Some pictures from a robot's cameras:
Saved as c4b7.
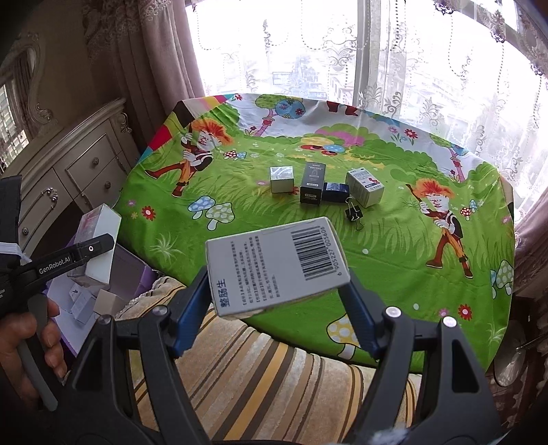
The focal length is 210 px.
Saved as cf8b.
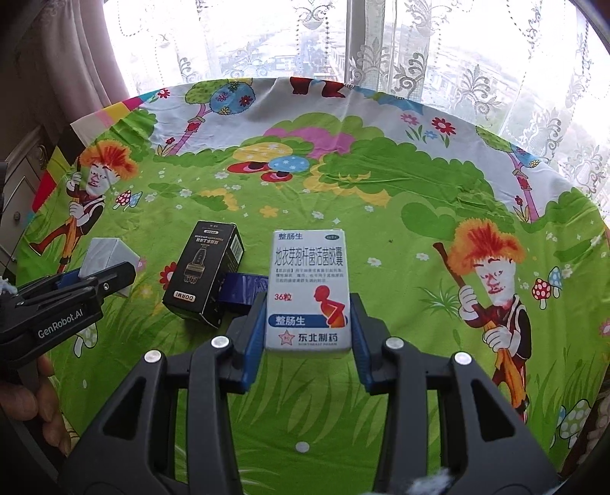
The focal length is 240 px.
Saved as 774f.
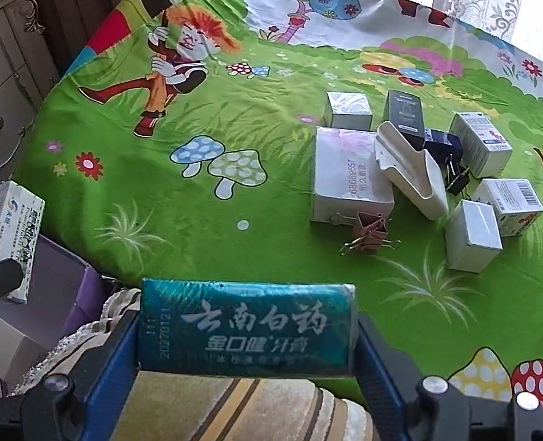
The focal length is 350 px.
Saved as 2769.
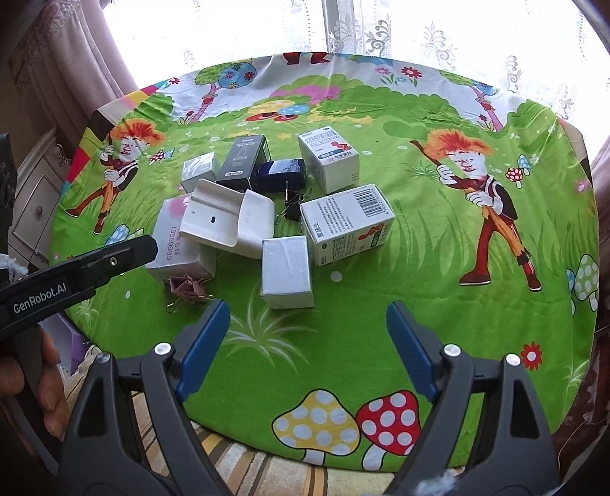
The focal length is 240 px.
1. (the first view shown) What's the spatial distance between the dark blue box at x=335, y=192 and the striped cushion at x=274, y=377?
about 30.4 cm
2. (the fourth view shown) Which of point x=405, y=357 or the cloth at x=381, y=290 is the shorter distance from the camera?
point x=405, y=357
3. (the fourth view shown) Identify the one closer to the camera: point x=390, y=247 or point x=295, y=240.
point x=295, y=240
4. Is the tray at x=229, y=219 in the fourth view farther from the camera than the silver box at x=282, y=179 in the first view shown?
no
